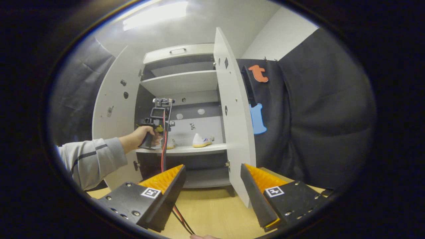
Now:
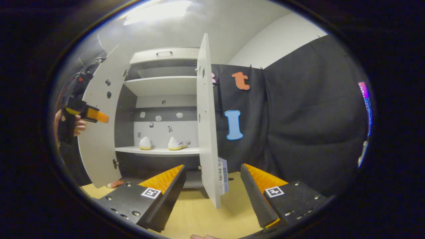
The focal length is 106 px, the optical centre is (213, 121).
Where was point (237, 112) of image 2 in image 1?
[259, 105]
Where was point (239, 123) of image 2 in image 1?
[262, 117]
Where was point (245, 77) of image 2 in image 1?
[262, 70]
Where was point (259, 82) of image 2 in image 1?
[276, 73]
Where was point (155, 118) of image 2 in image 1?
[176, 116]
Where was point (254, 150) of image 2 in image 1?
[279, 144]
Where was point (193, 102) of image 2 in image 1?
[214, 97]
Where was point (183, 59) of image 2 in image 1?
[198, 55]
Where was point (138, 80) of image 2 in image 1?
[155, 79]
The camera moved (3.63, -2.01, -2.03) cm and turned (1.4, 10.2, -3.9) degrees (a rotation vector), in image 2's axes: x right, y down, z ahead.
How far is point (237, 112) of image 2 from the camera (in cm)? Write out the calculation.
Same point in image 1: (259, 105)
Lens distortion: too large to triangulate
Depth by eye: about 102.1 cm
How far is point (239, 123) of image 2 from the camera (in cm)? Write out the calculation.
Same point in image 1: (262, 117)
Lens distortion: too large to triangulate
Depth by eye: about 101.1 cm
